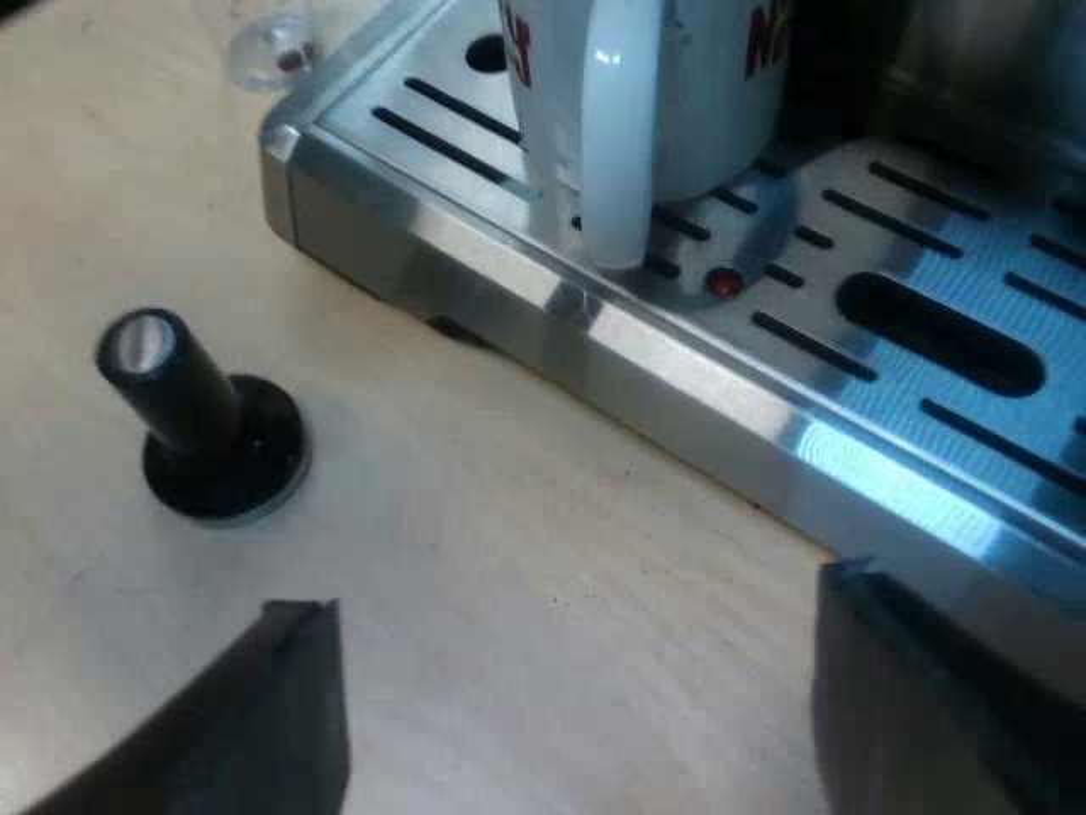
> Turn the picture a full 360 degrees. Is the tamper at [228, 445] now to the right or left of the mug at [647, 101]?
left
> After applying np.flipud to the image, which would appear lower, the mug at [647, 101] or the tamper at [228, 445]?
the mug
